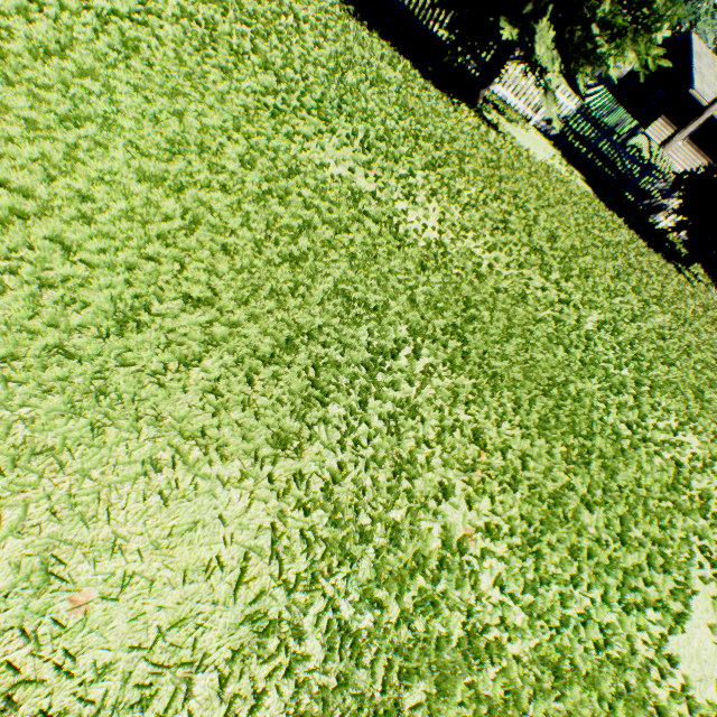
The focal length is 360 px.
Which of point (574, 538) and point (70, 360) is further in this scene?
point (574, 538)

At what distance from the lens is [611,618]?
9.68 ft

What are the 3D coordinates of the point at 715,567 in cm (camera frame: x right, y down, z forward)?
(394, 231, 396)

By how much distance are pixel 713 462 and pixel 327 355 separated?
6.19 metres

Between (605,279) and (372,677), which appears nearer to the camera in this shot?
(372,677)

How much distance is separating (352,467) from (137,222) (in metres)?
2.40

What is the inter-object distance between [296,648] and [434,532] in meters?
1.15

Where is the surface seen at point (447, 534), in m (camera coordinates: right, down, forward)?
(0.63, 1.25, 2.54)

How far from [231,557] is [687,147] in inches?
1644

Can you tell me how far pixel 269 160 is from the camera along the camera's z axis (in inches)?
152

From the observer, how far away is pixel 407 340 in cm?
341

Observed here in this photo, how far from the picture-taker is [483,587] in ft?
8.35

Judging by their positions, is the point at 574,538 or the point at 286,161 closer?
the point at 574,538

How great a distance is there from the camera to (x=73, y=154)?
2.67m

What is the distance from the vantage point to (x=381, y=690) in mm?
1925

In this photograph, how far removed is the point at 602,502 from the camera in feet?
11.7

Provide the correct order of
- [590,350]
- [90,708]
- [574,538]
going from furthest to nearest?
[590,350] → [574,538] → [90,708]

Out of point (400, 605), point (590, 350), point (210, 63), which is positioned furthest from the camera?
point (590, 350)

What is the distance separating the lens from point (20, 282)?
2.07 meters

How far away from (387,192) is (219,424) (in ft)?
12.7

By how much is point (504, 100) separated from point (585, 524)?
14.3 m

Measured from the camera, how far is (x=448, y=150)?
22.4 ft

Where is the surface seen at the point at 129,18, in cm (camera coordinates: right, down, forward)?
(-258, -383, 404)
